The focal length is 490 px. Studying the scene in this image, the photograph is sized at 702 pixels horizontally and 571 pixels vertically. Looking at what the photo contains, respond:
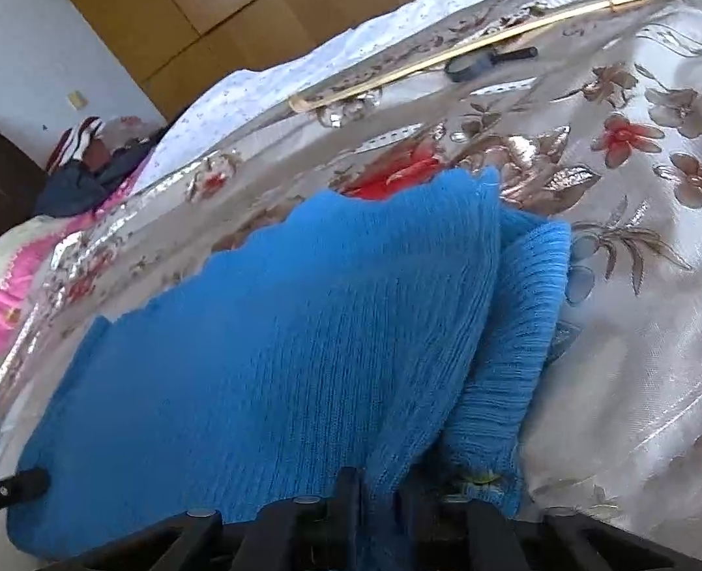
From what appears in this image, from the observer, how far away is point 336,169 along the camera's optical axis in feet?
1.35

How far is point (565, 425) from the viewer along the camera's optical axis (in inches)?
5.80

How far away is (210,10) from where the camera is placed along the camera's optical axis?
6.134 ft

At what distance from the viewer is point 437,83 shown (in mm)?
490

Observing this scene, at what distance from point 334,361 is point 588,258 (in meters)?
0.12

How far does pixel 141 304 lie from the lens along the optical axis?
1.399ft

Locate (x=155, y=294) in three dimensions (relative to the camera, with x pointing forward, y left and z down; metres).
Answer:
(0.424, 0.180, 0.004)

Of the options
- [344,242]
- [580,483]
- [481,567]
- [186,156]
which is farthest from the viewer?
[186,156]

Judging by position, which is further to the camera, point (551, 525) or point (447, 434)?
point (447, 434)

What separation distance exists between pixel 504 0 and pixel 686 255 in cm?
55.7

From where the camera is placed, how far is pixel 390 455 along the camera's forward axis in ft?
0.43

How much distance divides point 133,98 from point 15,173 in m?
1.00

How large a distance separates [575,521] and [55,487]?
0.863 feet

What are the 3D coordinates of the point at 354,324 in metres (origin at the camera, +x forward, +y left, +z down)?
(0.177, -0.001, 0.014)

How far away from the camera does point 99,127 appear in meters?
1.53

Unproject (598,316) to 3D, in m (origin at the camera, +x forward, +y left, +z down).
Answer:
(0.169, -0.095, 0.010)

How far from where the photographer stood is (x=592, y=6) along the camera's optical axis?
38.5 cm

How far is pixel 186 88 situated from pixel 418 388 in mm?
2370

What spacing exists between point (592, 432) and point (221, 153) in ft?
1.95

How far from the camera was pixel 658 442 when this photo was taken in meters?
0.12

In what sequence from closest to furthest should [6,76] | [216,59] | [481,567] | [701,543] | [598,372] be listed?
[481,567], [701,543], [598,372], [6,76], [216,59]

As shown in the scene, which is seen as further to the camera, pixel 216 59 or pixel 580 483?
pixel 216 59

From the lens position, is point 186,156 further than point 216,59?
No
